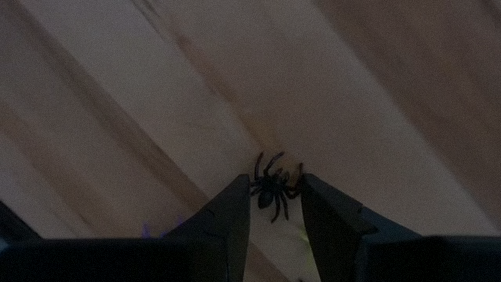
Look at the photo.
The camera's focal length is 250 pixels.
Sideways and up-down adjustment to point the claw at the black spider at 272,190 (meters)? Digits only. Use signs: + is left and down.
(0.003, 0.007)
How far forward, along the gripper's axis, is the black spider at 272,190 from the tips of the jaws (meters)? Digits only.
0.005
